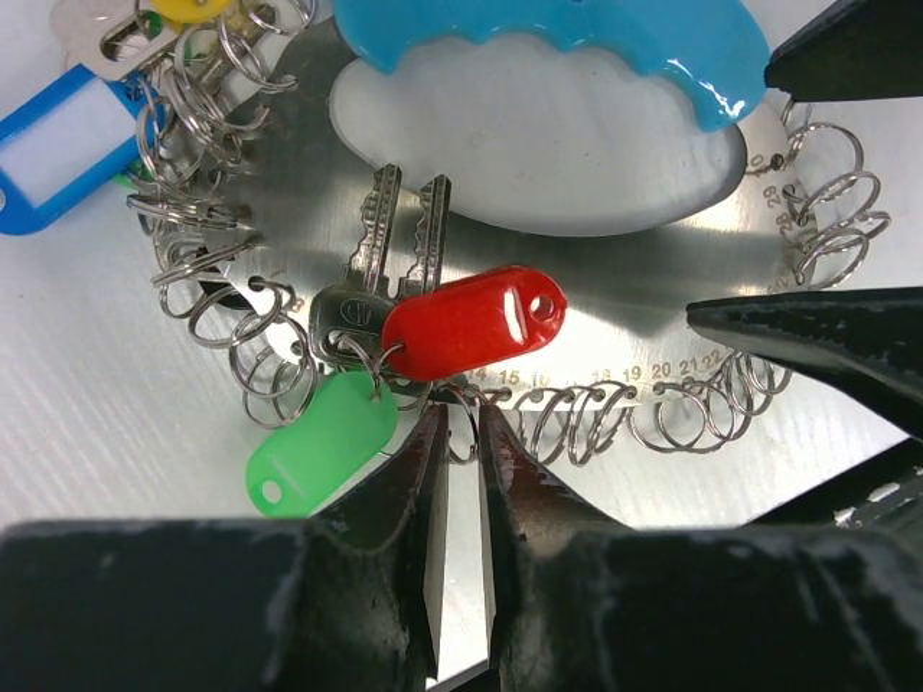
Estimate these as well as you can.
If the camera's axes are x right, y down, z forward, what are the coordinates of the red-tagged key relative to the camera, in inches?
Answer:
(0.2, -0.3, 5.5)
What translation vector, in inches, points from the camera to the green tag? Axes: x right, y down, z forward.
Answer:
(-1.6, 1.1, 5.6)
